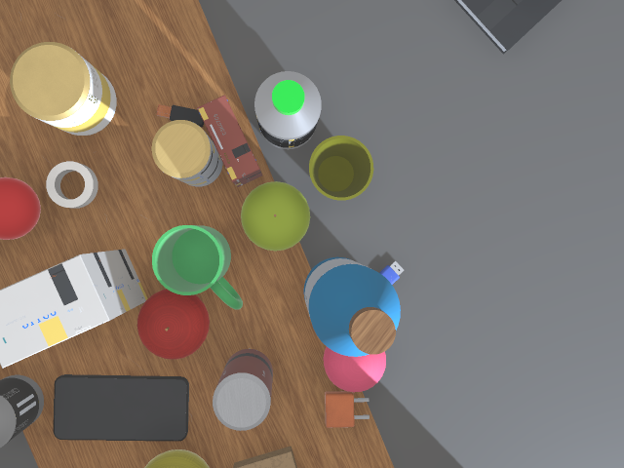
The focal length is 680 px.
Please report the distance between the lens and the bottle located at [351, 307]. I need it in millimetres.
Answer:
499
Based on this photo, what's the distance between the bottle located at [351, 307] and the mug located at [194, 262]? I need it in millimetres.
Answer:
292
Camera-to-spot at pixel [446, 190] range? I need it in millimetres.
Answer:
761
